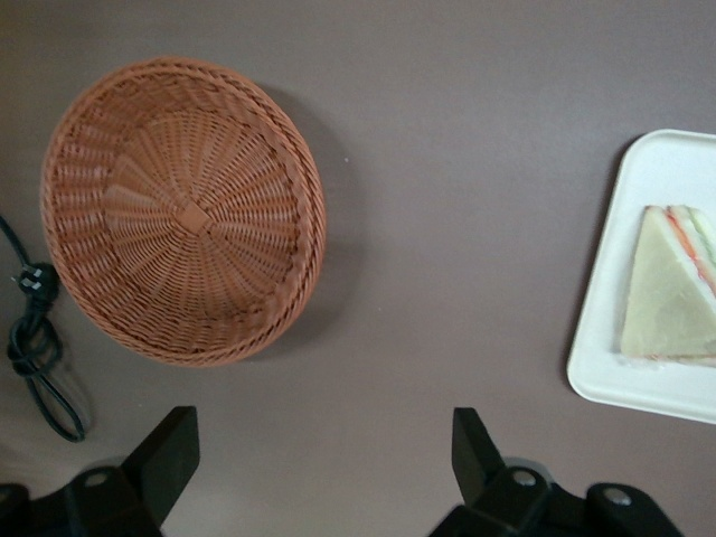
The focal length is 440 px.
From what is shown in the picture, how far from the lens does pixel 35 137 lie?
1.559 feet

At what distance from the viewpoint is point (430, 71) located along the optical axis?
0.407 metres

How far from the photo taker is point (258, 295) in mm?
456

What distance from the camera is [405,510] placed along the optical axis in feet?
1.657

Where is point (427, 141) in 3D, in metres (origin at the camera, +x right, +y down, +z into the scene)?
(0.065, -0.129, 0.420)

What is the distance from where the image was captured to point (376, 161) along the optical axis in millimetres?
430

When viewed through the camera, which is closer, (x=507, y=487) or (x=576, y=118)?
(x=507, y=487)

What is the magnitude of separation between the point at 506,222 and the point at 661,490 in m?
0.332

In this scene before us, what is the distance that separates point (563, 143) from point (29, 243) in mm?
590

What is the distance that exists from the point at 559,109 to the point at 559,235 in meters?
0.117

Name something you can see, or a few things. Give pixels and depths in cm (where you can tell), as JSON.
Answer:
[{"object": "sandwich", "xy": [666, 295], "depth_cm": 37.2}, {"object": "black cable", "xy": [34, 337]}, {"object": "round reddish-brown basket", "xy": [185, 214], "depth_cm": 45.4}, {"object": "cream tray", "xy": [643, 382], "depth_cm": 43.6}]

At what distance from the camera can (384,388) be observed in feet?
1.568

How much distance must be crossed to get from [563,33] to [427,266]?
24.4 cm

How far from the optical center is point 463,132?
1.358 ft

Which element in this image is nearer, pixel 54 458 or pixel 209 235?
pixel 209 235

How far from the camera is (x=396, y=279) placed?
451mm

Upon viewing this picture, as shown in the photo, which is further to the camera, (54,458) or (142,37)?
(54,458)

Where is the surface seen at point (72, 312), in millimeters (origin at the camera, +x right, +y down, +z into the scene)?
(-344, 46, 513)
